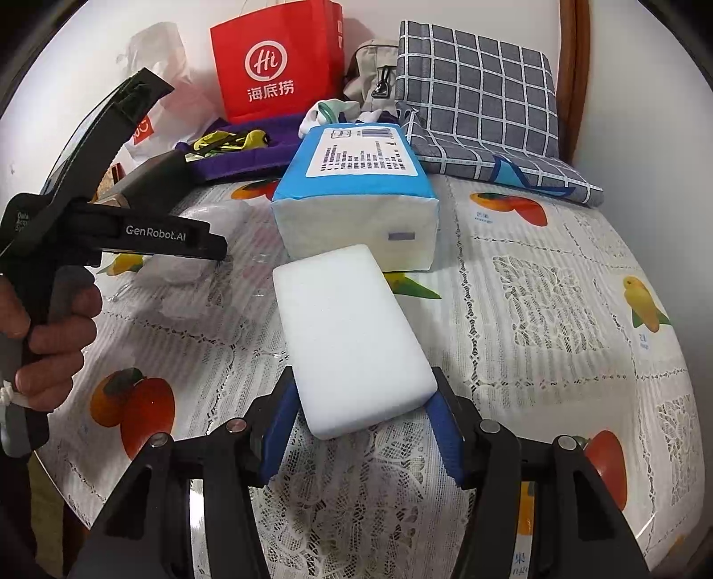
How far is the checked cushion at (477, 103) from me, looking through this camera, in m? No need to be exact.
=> 0.30 meters
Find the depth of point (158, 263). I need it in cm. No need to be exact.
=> 18 centimeters
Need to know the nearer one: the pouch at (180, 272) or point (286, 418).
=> Point (286, 418)
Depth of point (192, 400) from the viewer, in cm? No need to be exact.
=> 12 centimeters
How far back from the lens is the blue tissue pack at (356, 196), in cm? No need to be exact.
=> 13 centimeters
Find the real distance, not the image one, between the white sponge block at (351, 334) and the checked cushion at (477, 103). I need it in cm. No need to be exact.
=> 40 centimeters
